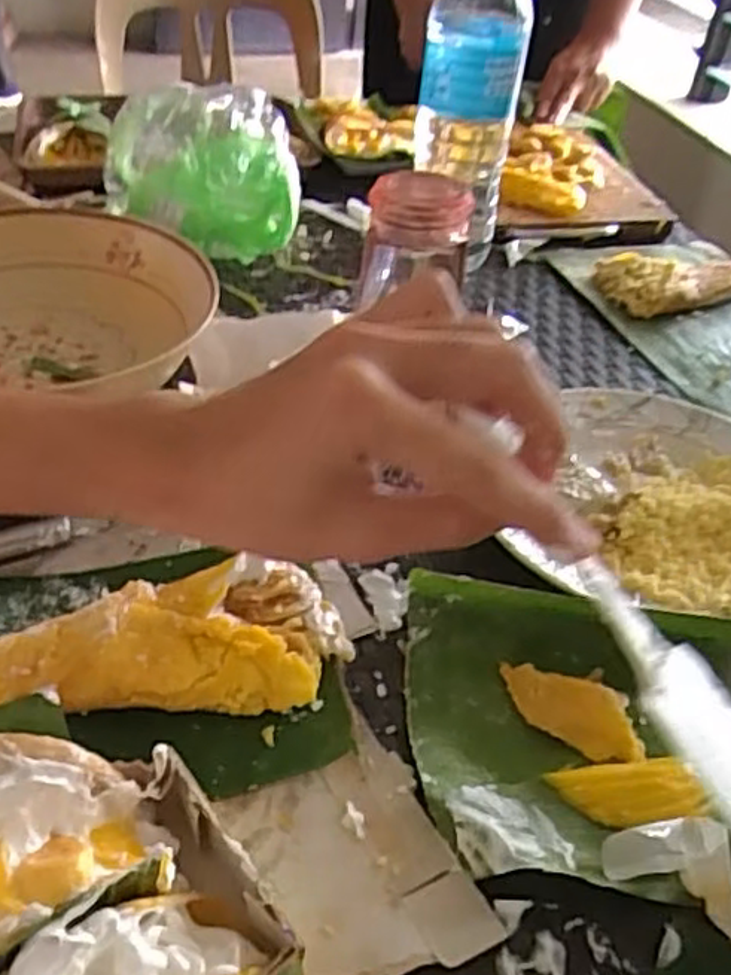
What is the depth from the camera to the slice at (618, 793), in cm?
41.2
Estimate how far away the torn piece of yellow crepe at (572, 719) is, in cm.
44.2
